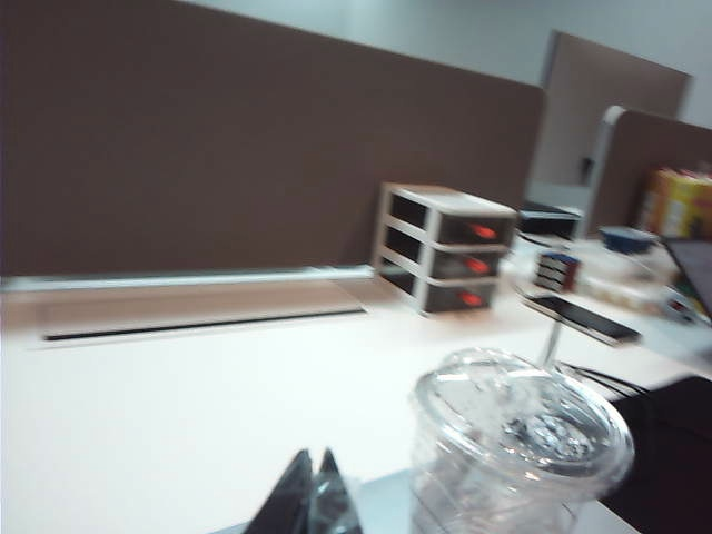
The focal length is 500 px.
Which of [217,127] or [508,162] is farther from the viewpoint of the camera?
[508,162]

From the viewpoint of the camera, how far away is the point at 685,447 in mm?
471

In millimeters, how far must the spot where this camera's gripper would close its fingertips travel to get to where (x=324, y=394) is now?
387

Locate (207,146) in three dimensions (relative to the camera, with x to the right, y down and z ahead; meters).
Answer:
(-0.194, -0.150, 0.620)

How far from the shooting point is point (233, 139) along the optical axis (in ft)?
2.078

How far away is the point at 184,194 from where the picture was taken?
0.628m

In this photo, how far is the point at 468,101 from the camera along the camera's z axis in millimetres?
798

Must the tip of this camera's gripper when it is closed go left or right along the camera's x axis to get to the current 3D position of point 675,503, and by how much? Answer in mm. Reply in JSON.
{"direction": "right", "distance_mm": 248}

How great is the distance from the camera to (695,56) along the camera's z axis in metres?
1.680

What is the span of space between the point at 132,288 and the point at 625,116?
3.151 feet

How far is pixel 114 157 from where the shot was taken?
57.4 centimetres

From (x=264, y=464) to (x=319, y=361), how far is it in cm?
17.1

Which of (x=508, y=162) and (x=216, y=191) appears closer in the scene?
(x=216, y=191)

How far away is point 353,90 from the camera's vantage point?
2.266 feet

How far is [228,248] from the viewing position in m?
0.683

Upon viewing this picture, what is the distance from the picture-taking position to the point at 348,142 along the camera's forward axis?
71.6cm

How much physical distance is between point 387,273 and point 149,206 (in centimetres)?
35.1

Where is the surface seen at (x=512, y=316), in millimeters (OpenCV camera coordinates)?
(219, 72, 754)

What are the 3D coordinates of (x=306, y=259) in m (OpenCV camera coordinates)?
(-0.088, -0.013, 0.752)

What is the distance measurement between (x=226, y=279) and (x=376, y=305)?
8.56 inches

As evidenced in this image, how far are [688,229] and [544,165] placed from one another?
413 millimetres

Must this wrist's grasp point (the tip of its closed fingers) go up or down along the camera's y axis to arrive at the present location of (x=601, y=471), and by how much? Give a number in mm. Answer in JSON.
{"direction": "down", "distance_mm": 44}

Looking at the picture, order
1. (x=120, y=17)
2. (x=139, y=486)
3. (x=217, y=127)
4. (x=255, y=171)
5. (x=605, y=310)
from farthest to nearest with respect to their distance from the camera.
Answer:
(x=605, y=310) > (x=255, y=171) > (x=217, y=127) > (x=120, y=17) > (x=139, y=486)

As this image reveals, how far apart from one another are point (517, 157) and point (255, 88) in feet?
1.606

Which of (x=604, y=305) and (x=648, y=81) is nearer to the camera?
(x=604, y=305)

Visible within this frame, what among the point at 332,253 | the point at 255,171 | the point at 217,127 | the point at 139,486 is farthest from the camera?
the point at 332,253

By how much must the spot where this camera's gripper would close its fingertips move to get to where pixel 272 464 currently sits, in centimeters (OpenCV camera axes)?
(-5.9, 10.6, 27.8)
